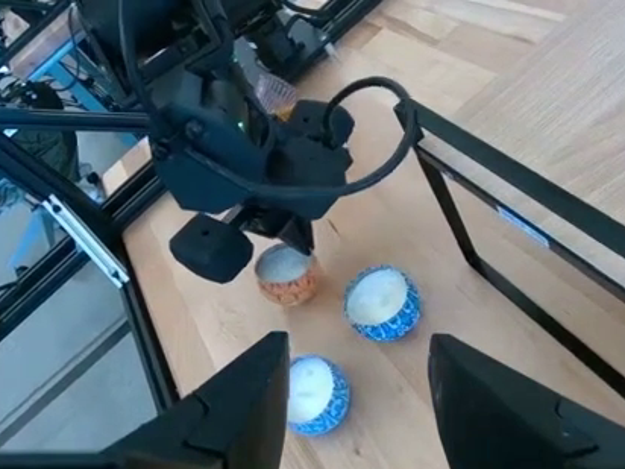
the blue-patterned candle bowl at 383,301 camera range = 40.9 centimetres
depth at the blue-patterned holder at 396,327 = 39.4 centimetres
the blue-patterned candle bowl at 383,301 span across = 6.3 centimetres
